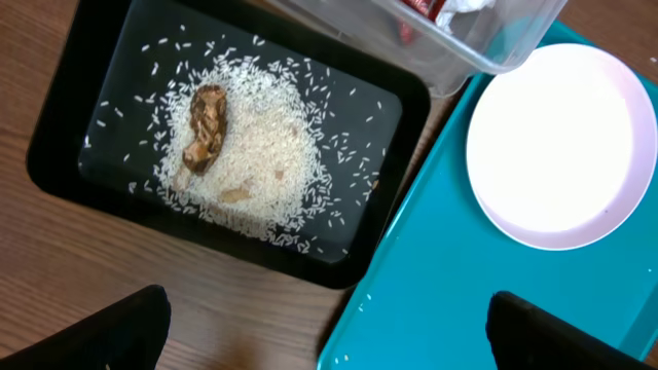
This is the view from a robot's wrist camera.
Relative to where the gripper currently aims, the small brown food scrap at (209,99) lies 0.09 m left and 0.02 m up.
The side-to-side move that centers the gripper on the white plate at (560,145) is 0.22 m right.
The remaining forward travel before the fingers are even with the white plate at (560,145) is 0.23 m.
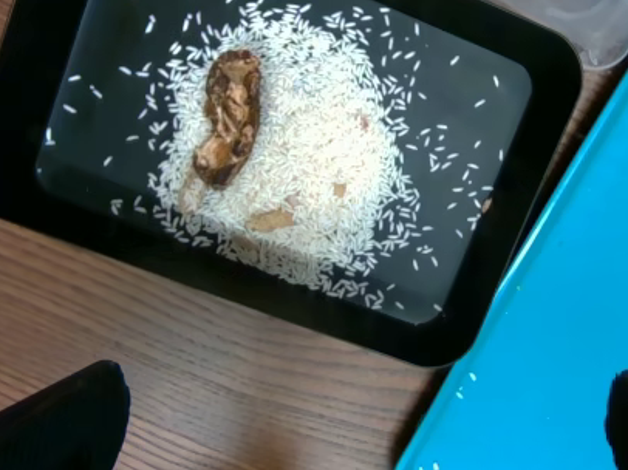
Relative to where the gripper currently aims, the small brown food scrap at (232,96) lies 0.07 m left and 0.01 m up.
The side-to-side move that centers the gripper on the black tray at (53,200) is 0.18 m left.
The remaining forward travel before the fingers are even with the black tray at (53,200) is 0.18 m.
